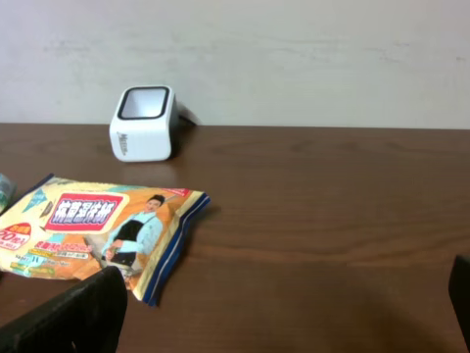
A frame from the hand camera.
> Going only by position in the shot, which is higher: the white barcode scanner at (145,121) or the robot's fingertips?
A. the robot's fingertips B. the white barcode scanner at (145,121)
B
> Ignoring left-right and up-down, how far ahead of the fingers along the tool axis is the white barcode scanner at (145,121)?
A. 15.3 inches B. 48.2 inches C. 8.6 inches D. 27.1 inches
A
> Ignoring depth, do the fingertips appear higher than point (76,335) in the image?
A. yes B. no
A
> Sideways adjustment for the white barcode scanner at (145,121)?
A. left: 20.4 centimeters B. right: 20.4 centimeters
A
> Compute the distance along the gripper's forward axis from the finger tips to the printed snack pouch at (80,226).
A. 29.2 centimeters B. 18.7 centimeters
B
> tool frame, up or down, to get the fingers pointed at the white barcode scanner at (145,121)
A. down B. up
A
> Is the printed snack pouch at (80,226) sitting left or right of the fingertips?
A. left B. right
A
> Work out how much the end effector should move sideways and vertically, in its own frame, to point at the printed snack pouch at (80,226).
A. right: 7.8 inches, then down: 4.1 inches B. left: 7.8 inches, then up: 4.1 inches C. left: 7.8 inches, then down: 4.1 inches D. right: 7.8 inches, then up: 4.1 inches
C
